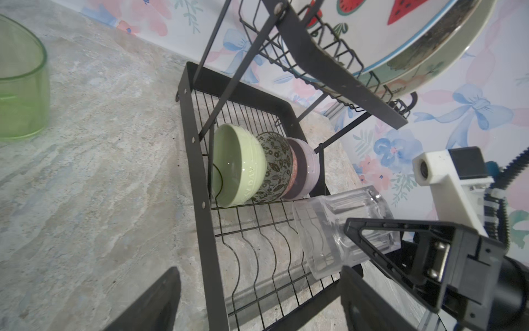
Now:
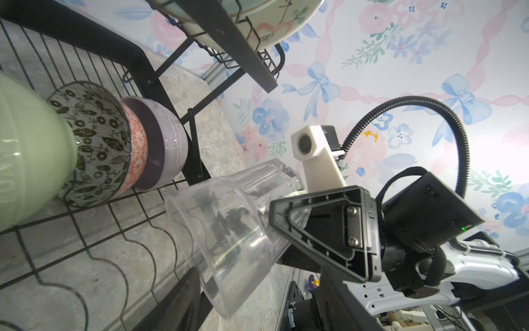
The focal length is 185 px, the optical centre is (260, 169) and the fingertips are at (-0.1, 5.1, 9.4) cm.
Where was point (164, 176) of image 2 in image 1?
[302, 192]
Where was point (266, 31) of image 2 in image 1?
[398, 85]
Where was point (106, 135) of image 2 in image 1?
[271, 161]
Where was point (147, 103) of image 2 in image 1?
[299, 142]
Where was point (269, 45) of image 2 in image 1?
[401, 96]
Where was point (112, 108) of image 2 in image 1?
[278, 145]
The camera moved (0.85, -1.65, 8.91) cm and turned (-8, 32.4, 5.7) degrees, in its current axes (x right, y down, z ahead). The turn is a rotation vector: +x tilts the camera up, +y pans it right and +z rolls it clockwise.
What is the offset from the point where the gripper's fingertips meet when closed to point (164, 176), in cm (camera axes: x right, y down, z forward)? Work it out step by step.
In image 1: (302, 192)
Lens distortion: small
Corrected for the turn = (302, 192) rotated by (8, -32.4, -5.7) degrees = (195, 167)
Disparity in x = 195 - 164 = 31 px
Pixels from centre = 195 - 260 = -65 px
Depth = (focal length * move right - pixels from centre * move ahead) / disparity = (185 * 0.85 - (-65) * 8.91) / 31 = (157.25 - (-579.15)) / 31 = 736.4 / 31 = 23.8 cm
Right of the camera = (x - centre x) * depth / focal length = (164 - 260) * 23.8 / 185 = -12.4 cm
Down from the camera = (y - centre y) * depth / focal length = (176 - 169) * 23.8 / 185 = 0.9 cm
Offset = (right, down, depth) - fingertips = (-12.4, 0.9, 23.8) - (-0.1, 5.1, 9.4) = (-12.3, -4.2, 14.4) cm
Between the fingers? no
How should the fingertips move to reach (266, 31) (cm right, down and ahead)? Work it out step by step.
In image 1: (398, 85)
Lens distortion: small
Corrected for the turn = (398, 85) rotated by (8, -32.4, -5.7) degrees = (270, 65)
Disparity in y = 65 - 31 = 34 px
Pixels from centre = 65 - 169 = -104 px
Depth = (focal length * move down - pixels from centre * move ahead) / disparity = (185 * (-1.65) - (-104) * 8.91) / 34 = (-305.25 - (-926.64)) / 34 = 621.39 / 34 = 18.3 cm
Right of the camera ≈ 0.6 cm
Down from the camera ≈ -12.8 cm
Offset = (right, down, depth) - fingertips = (0.6, -12.8, 18.3) - (-0.1, 5.1, 9.4) = (0.7, -17.9, 8.9) cm
Between the fingers? no
